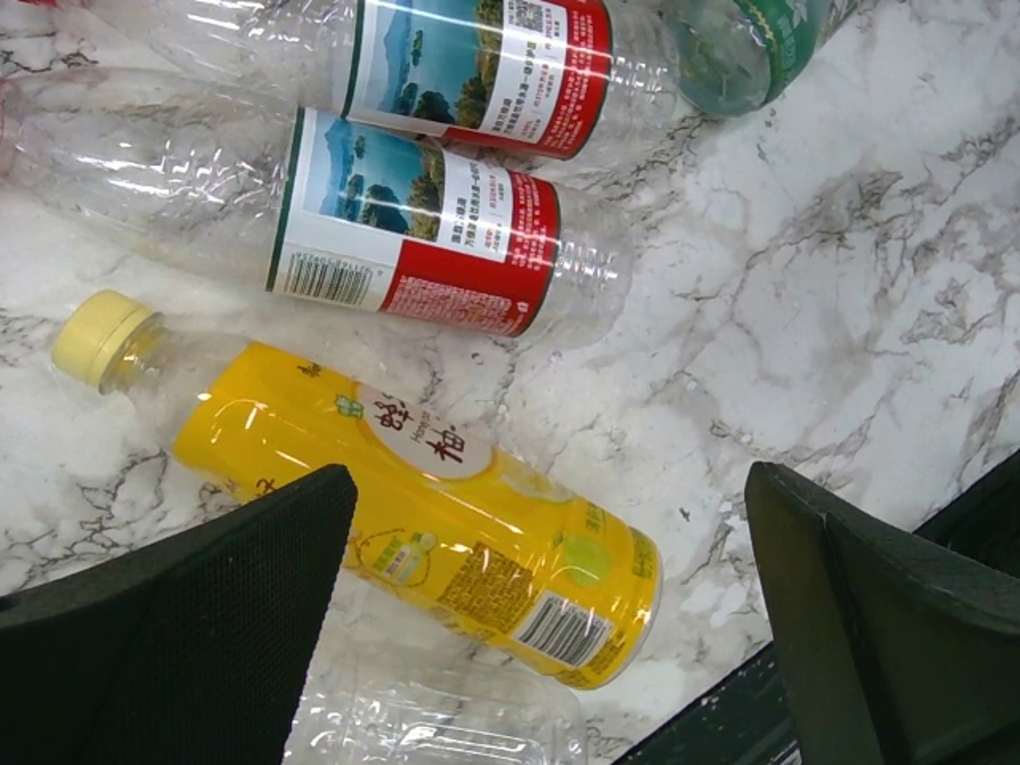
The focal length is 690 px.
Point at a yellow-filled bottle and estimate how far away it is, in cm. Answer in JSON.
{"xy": [507, 557], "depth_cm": 23.6}
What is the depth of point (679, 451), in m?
0.349
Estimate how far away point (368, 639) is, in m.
0.280
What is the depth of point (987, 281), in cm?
45.8
